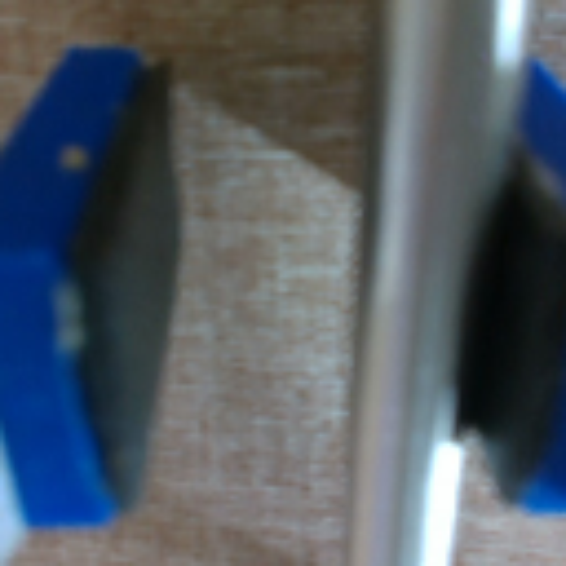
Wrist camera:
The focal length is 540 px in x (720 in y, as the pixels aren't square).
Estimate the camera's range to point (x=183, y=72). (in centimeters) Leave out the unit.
7.4

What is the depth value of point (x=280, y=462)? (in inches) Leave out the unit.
3.5

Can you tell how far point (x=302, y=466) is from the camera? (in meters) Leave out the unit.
0.088

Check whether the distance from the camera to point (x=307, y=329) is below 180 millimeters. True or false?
true

